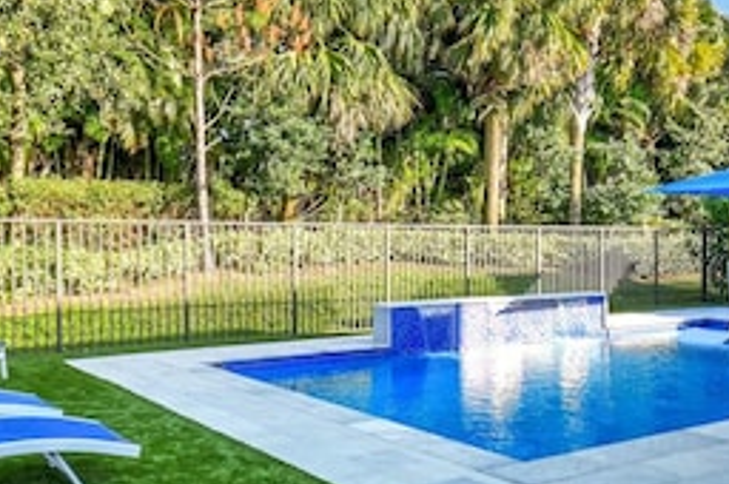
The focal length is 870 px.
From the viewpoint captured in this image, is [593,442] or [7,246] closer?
[593,442]

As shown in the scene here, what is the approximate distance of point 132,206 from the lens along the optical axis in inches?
691

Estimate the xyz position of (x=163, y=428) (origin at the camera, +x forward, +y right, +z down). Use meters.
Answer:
(6.01, -1.42, 1.31)

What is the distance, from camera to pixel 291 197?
20.4 m

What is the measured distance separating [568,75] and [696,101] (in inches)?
280

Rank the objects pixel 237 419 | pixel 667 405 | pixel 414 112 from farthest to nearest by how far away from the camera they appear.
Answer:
pixel 414 112
pixel 667 405
pixel 237 419

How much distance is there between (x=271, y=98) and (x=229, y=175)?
7.10 feet

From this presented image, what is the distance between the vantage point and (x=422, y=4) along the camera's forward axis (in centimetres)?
2086

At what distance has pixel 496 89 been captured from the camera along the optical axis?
2156 centimetres

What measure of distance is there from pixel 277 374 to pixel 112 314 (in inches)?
108

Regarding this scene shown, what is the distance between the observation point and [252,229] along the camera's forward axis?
449 inches

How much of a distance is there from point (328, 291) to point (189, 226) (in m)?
2.20

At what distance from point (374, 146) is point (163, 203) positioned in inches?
240

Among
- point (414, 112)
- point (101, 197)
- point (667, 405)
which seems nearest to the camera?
point (667, 405)

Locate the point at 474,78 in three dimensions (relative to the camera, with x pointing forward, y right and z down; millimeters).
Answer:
(21605, 2644, -4033)

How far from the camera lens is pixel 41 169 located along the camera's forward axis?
18686 millimetres

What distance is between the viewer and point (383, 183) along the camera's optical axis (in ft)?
71.2

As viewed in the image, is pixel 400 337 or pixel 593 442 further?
pixel 400 337

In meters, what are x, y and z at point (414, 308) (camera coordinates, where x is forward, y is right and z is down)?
(11.23, 0.61, 0.86)

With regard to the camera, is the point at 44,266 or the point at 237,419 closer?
the point at 237,419

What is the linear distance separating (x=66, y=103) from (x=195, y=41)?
3.66 meters

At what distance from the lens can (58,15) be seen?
1368 centimetres

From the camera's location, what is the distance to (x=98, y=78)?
1502 cm
